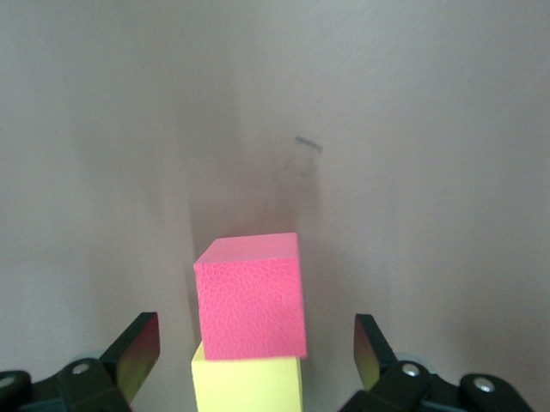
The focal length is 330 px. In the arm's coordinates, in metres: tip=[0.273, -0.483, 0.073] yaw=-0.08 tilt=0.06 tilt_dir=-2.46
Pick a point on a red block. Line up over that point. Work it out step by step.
Red block: pixel (251, 294)
Where the gripper would land: (260, 318)
Error right in the image ≈ -0.004 m
Error up in the image ≈ 0.014 m
Image right, in the arm's axes = (cos(yaw), sin(yaw)) = (cos(-0.08), sin(-0.08)) = (0.997, -0.080)
Image up, in the arm's axes = (-sin(yaw), cos(yaw)) = (0.080, 0.997)
Move = error right · image right + error up · image up = -0.004 · (0.997, -0.080) + 0.014 · (0.080, 0.997) = (-0.003, 0.014) m
Goal = tip + move = (0.273, -0.483) + (-0.003, 0.014) = (0.270, -0.469) m
Length of the move = √((-0.003)² + 0.014²) = 0.014 m
Lined up already (within 0.02 m)? 0.014 < 0.02, so yes
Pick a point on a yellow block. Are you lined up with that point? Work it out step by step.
Yellow block: pixel (247, 386)
Where the gripper would land: (260, 318)
Error right in the image ≈ -0.009 m
Error up in the image ≈ -0.044 m
Image right, in the arm's axes = (cos(yaw), sin(yaw)) = (cos(-0.08), sin(-0.08)) = (0.997, -0.080)
Image up, in the arm's axes = (-sin(yaw), cos(yaw)) = (0.080, 0.997)
Move = error right · image right + error up · image up = -0.009 · (0.997, -0.080) + (-0.044) · (0.080, 0.997) = (-0.012, -0.043) m
Goal = tip + move = (0.273, -0.483) + (-0.012, -0.043) = (0.261, -0.526) m
Length of the move = √((-0.012)² + (-0.043)²) = 0.045 m
Lined up (within 0.02 m)? 0.045 ≥ 0.02, so no
